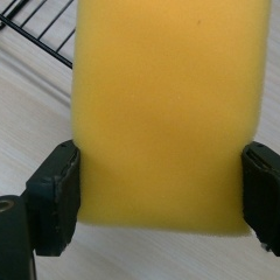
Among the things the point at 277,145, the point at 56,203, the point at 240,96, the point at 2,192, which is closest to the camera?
the point at 56,203

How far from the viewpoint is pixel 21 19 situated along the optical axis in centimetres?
23.3

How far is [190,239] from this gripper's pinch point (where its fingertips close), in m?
0.134

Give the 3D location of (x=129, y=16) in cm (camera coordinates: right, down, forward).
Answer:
(-0.3, -4.2, 8.7)

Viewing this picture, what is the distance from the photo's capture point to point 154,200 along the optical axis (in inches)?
3.70

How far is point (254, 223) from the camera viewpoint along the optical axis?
0.276 ft

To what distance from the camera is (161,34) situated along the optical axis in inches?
3.42

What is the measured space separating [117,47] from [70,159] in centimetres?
4.2

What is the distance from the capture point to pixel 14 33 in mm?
230

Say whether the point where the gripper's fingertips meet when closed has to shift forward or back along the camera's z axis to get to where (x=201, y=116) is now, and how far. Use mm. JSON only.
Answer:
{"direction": "back", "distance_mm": 23}

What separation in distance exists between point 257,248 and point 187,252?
6.2 centimetres

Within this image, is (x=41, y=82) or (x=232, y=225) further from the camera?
(x=41, y=82)

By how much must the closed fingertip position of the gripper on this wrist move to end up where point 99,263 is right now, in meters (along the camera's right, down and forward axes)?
(-0.040, 0.093, 0.092)

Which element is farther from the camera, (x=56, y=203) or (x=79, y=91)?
(x=79, y=91)

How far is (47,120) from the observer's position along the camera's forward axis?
0.220 m

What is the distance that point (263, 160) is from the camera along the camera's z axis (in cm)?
8.2

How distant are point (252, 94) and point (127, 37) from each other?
1.90 inches

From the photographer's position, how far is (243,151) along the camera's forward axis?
0.092 m

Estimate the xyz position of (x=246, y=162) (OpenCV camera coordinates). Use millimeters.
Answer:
(37, 8, 88)

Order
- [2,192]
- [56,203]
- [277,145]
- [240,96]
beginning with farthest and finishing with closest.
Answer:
[277,145]
[2,192]
[240,96]
[56,203]

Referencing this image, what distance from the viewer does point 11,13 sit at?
232mm

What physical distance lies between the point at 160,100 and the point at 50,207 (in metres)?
0.050

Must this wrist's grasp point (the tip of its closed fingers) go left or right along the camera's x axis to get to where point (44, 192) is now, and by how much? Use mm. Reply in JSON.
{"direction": "left", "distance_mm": 33}

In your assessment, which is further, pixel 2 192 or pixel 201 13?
pixel 2 192

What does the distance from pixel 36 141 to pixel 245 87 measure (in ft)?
0.589

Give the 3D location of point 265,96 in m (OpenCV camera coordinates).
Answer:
(0.121, -0.042, 0.245)

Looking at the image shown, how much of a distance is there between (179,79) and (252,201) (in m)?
0.048
